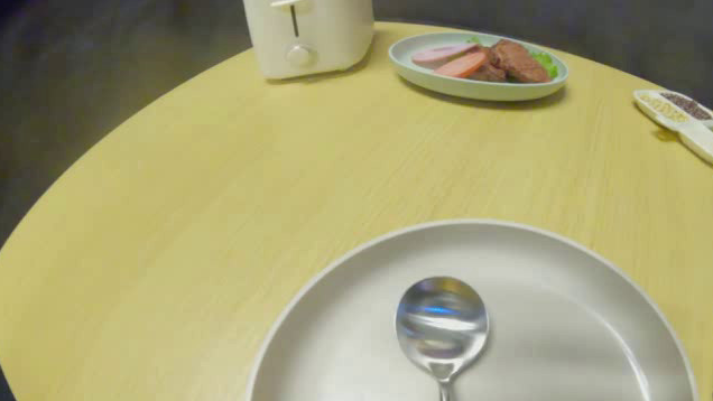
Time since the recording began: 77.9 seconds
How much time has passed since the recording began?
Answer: 77.9 seconds
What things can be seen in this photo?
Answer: Table, large plate, metal spoon, toaster, oval dish of food, small divided dish
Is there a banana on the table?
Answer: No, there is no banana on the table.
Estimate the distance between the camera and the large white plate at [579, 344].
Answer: 147 mm
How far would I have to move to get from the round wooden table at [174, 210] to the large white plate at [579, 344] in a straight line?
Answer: 322 mm
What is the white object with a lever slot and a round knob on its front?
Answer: It is a toaster.
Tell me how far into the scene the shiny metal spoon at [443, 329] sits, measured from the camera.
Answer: 157 mm
